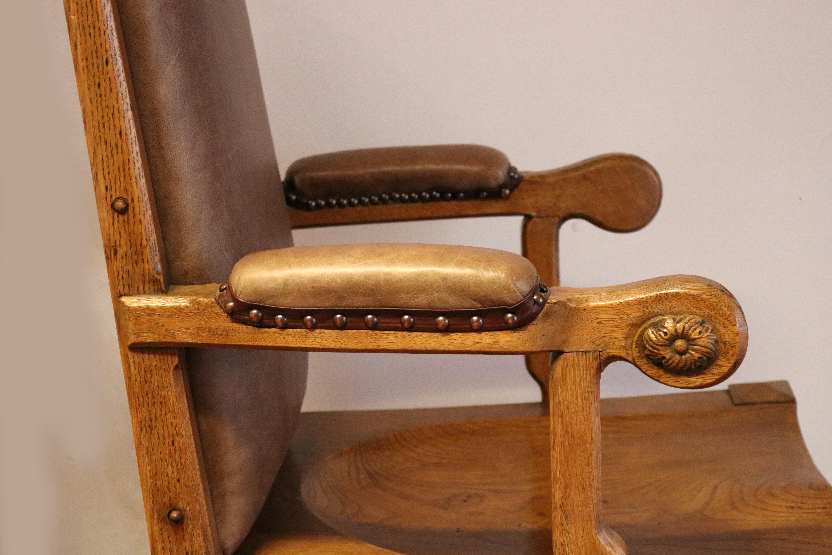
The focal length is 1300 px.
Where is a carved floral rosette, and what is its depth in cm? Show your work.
Location: (680, 344)
Edges: (643, 340), (717, 349)
Span in pixels = √((717 − 643)² + (349 − 340)²) = 75 px
Physical span ≈ 5.8 cm
Depth = focal length × physical span ÷ span in pixels = 1300 × 5.8 ÷ 75 = 100.5 cm
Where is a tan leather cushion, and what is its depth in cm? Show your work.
Location: (383, 278)
Edges: (231, 275), (536, 278)
Span in pixels = √((536 − 231)² + (278 − 275)²) = 305 px
Physical span ≈ 24.3 cm
Depth = focal length × physical span ÷ span in pixels = 1300 × 24.3 ÷ 305 = 103.6 cm
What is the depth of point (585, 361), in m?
1.052
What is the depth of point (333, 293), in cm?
104.3
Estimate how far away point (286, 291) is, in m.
1.051
